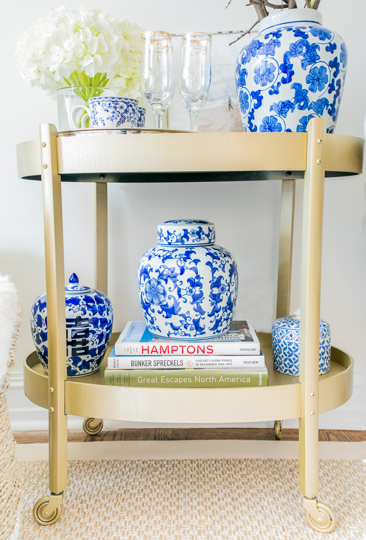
### Q: distance between the green book at (x=186, y=377) and the white book at (x=185, y=362)?
[A] 0.028 m
[B] 0.017 m
[C] 0.082 m
[D] 0.048 m
A

### Decide: the green book at (x=186, y=377) or the champagne flute at (x=195, y=73), larger in actual size.
[A] the champagne flute
[B] the green book
B

### Along the viewing direction, how far away is the white book at (x=185, y=362)?
[A] 0.990 m
[B] 0.535 m
A

### how big is the white hydrangea bouquet lengthwise
[A] 0.154 m
[B] 0.097 m
[C] 0.388 m
[D] 0.244 m
D

### I'm curious how wide the champagne flute at (x=195, y=73) is.
[A] 0.098 m
[B] 0.059 m
[C] 0.163 m
[D] 0.035 m
B

### I want to know how far the green book at (x=186, y=377) is from the camera.
[A] 1.851 m
[B] 0.977 m
B

### Length of the white book at (x=185, y=362)?
[A] 0.866 m
[B] 0.498 m
[C] 0.286 m
C

